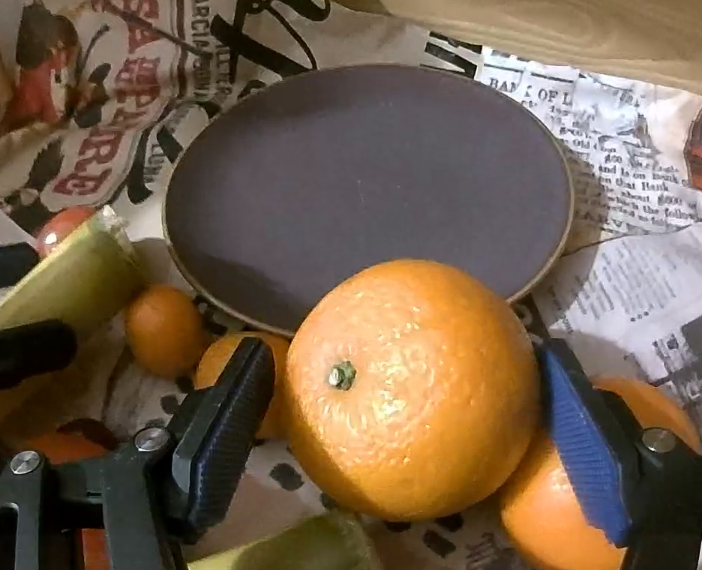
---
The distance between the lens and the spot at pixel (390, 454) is 8.9 cm.
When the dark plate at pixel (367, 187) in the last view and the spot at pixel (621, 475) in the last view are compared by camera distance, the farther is the dark plate at pixel (367, 187) in the last view.
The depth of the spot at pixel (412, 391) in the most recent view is 9.0 cm.
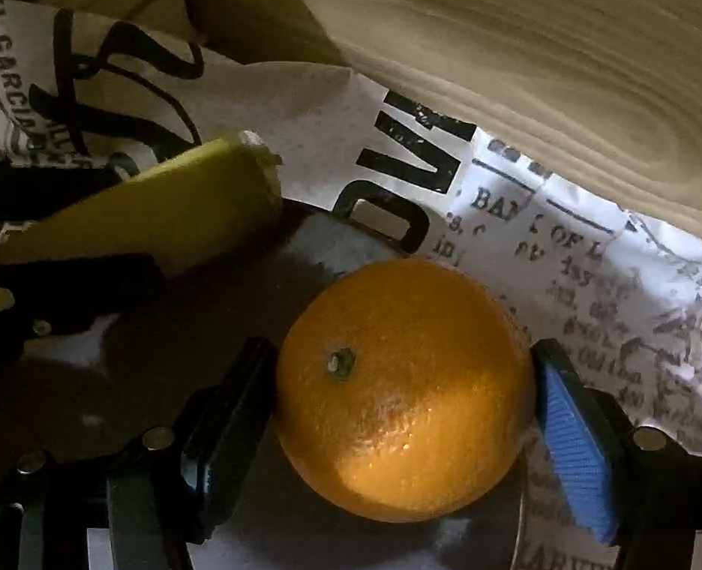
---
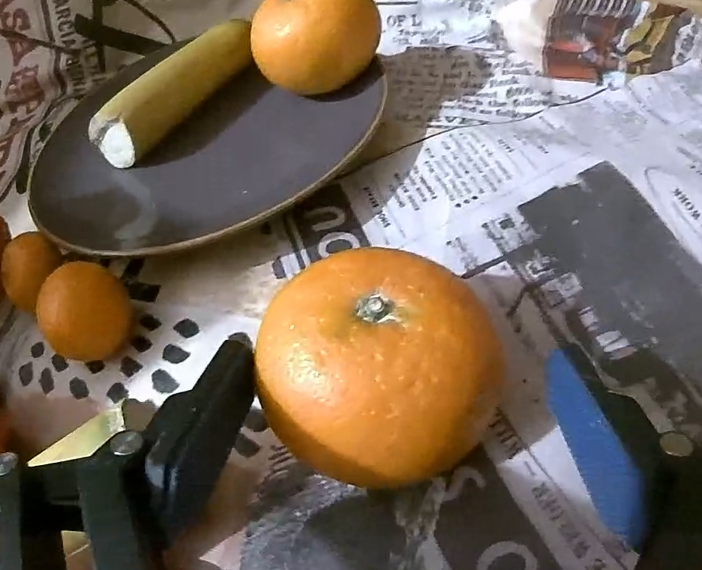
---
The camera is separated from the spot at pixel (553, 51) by 25.1 cm.
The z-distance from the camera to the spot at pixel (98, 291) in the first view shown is 14.9 cm.
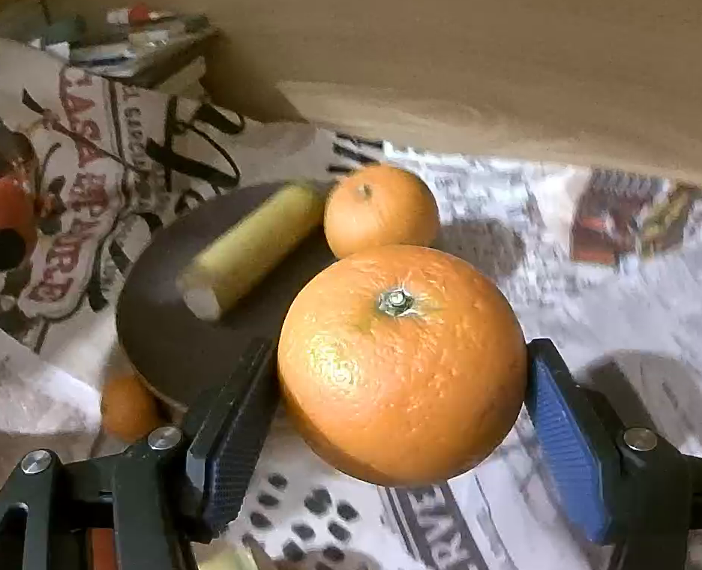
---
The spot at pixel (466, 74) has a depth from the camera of 30.7 cm.
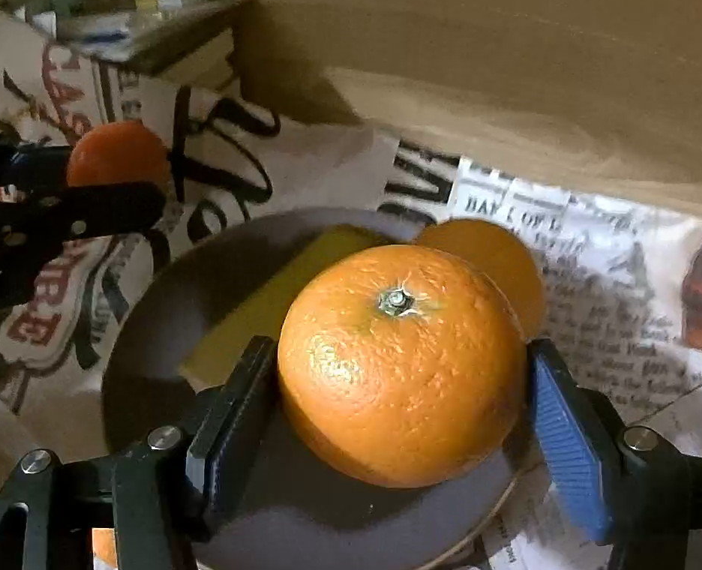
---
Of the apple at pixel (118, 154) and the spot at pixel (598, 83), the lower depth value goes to the apple at pixel (118, 154).
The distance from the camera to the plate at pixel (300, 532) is 16.1 cm.
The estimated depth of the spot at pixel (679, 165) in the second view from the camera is 13.7 cm.
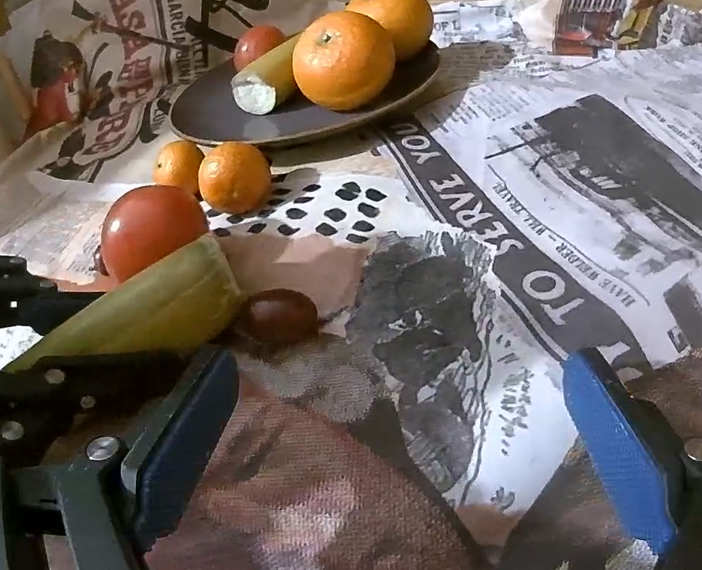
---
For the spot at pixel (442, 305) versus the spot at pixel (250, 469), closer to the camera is the spot at pixel (250, 469).
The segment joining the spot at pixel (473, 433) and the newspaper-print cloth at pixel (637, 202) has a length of 13.7 cm.
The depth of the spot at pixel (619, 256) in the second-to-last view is 25.2 cm.
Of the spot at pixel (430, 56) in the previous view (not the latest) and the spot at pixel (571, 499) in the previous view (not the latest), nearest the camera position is the spot at pixel (571, 499) in the previous view (not the latest).
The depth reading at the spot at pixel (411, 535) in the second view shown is 12.6 cm.
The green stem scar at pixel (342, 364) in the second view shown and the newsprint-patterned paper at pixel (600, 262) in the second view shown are 13.8 cm apart.
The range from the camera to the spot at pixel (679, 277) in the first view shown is 17.6 cm.
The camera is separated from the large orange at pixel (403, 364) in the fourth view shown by 9.1 cm.
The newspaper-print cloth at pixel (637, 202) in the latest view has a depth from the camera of 18.0 cm.
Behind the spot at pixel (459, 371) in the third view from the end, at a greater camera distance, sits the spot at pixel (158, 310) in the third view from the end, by 17.6 cm.
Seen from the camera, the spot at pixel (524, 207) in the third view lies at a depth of 17.3 cm.
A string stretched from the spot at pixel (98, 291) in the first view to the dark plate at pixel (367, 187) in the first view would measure 13.4 cm.
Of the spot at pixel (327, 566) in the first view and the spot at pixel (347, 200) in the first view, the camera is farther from the spot at pixel (347, 200) in the first view.
